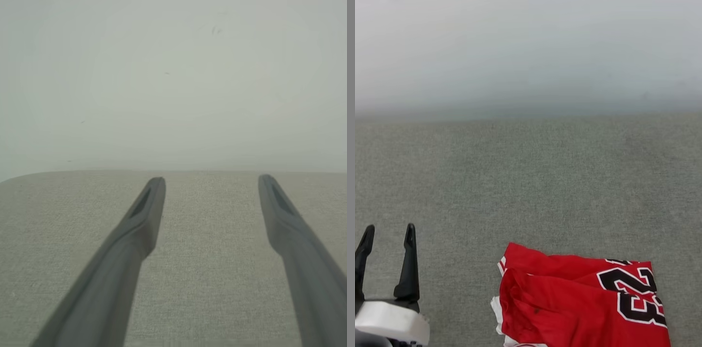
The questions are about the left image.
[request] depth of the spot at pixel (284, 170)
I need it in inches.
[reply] 24.4 inches
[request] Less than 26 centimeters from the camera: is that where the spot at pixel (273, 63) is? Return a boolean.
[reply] False
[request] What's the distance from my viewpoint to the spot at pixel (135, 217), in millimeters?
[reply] 87 millimeters
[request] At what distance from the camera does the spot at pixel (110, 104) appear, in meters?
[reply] 0.596 meters
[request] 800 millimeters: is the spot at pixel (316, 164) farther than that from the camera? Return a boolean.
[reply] False
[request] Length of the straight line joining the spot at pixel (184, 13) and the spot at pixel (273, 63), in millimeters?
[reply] 218 millimeters
